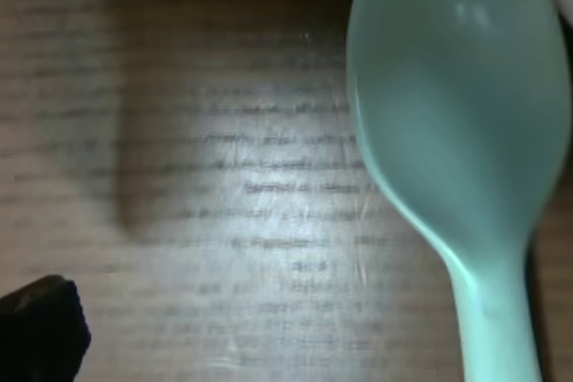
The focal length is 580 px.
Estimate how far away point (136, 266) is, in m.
0.113
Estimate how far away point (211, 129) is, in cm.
10.0
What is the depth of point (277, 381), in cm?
12.4
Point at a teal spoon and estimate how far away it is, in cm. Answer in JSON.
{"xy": [457, 58], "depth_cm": 8.5}
